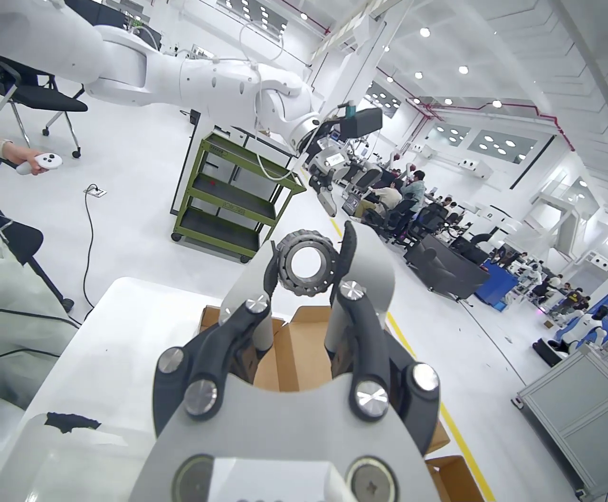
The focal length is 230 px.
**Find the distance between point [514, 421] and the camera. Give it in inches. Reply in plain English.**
The range from the camera to point [514, 421] is 64 in.

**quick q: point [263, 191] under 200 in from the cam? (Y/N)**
Y

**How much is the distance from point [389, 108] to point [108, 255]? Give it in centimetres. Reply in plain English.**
Taking depth into account, point [389, 108] and point [108, 255] are 695 cm apart.

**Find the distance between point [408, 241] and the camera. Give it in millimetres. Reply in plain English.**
From the lens, point [408, 241] is about 3916 mm away.

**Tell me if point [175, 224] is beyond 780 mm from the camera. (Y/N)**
Y

